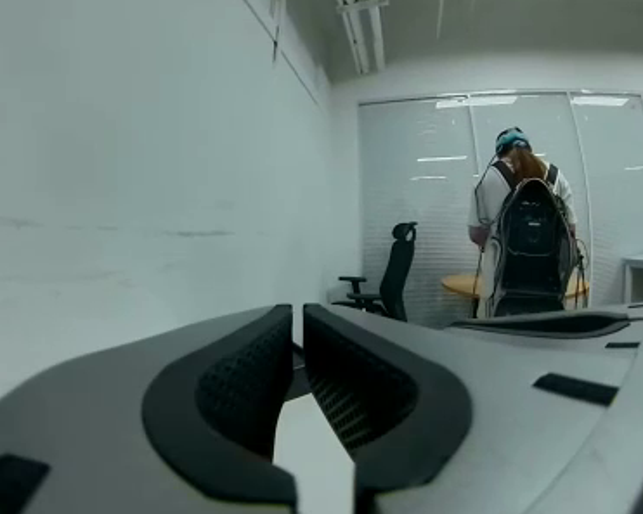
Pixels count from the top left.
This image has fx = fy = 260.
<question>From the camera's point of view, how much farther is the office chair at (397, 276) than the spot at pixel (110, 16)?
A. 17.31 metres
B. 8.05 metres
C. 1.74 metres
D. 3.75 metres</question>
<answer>C</answer>
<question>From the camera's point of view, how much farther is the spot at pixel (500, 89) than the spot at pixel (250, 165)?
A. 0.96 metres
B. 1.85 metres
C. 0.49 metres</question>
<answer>A</answer>
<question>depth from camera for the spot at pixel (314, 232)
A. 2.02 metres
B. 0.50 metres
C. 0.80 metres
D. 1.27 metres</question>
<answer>A</answer>
